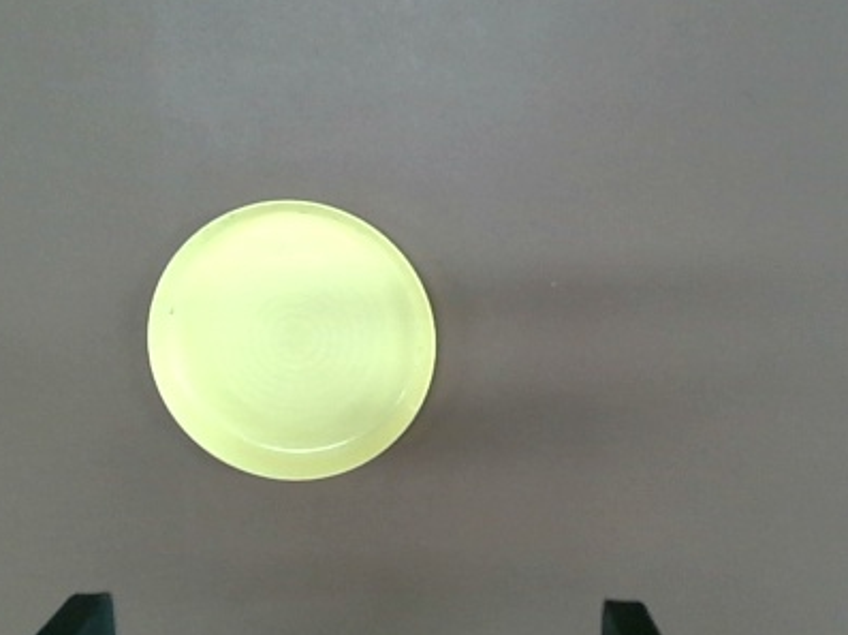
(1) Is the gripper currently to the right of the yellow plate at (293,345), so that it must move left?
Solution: yes
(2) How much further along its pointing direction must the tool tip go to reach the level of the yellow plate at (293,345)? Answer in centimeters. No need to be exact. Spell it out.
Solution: thirty-eight centimetres
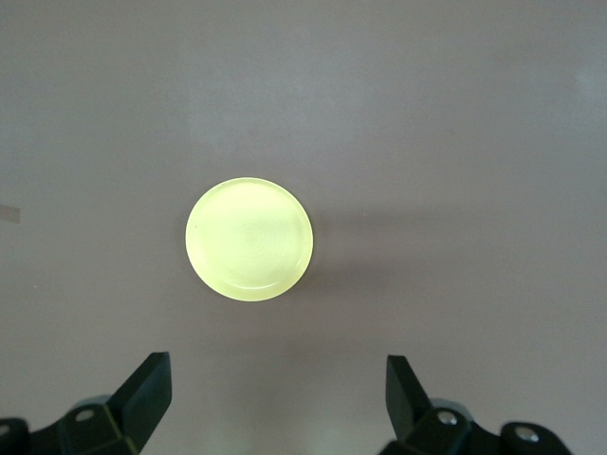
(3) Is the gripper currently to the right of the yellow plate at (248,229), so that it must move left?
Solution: yes
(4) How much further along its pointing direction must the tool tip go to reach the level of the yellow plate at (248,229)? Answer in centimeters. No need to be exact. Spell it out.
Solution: thirty-nine centimetres
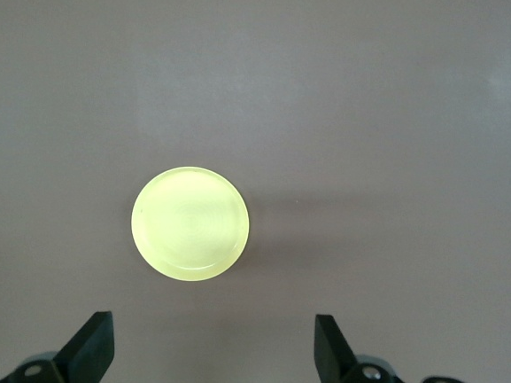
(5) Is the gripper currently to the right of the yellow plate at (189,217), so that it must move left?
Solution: yes
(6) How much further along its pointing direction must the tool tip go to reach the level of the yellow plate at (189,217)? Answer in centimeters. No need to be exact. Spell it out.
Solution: thirty-nine centimetres
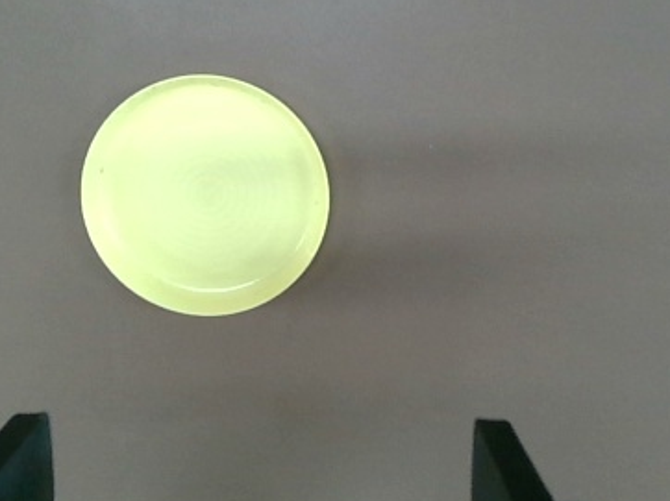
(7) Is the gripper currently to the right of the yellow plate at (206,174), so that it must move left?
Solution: yes
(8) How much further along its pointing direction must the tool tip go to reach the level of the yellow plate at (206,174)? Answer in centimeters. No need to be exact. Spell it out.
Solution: thirty-nine centimetres
